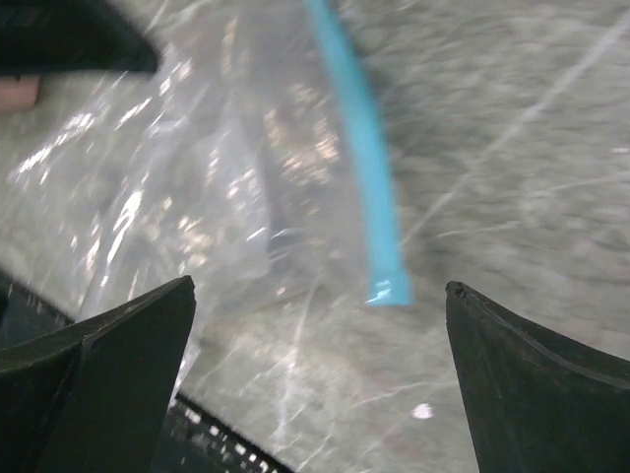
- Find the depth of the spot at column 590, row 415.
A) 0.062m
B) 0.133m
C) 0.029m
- A)
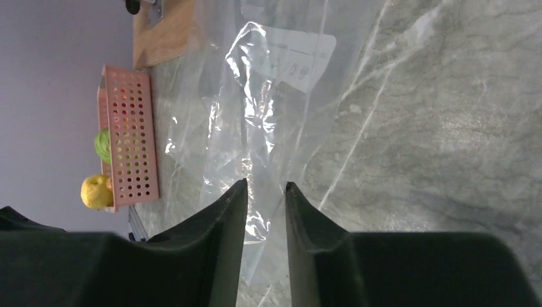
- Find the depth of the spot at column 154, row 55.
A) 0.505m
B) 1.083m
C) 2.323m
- A)
